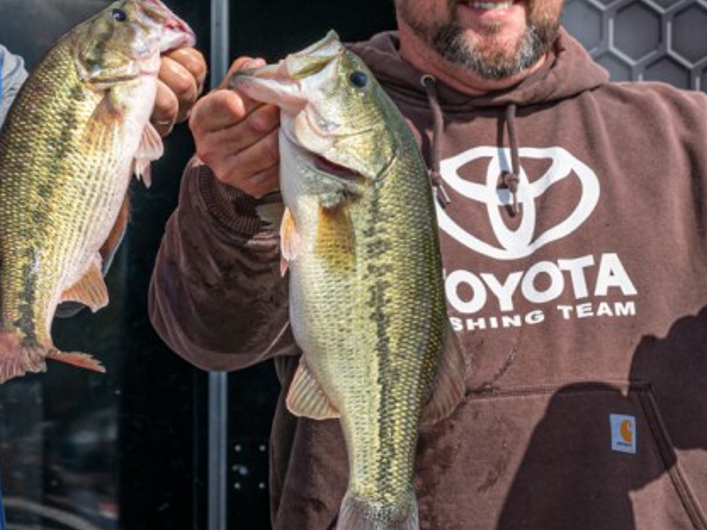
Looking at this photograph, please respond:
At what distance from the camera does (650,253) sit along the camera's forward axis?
2.74 m

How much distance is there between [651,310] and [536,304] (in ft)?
0.63

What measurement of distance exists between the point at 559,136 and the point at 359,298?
2.33ft

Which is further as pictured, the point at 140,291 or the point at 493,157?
the point at 140,291

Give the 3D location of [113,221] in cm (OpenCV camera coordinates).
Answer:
(-33, -6, 224)

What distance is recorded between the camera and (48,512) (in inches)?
176

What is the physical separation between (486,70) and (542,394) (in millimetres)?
562

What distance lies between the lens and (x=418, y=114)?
286 centimetres

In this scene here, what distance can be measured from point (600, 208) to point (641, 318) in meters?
0.20

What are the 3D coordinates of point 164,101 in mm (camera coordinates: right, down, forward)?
(-264, -229, 2248)

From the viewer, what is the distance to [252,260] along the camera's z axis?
2.42 m

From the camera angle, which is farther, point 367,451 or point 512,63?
point 512,63

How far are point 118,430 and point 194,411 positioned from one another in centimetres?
23

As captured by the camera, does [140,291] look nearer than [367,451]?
No

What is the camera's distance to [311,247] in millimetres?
2261

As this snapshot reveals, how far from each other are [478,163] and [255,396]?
2049 mm

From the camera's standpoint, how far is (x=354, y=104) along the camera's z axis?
2.22 meters

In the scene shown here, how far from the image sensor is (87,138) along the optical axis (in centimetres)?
216

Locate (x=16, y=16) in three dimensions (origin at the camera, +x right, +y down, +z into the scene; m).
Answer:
(-0.94, -0.70, 4.46)

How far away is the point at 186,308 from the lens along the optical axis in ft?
8.25

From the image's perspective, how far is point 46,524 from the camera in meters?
4.48

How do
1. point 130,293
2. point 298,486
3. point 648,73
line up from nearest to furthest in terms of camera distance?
point 298,486, point 648,73, point 130,293

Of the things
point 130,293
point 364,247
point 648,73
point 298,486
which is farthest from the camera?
point 130,293
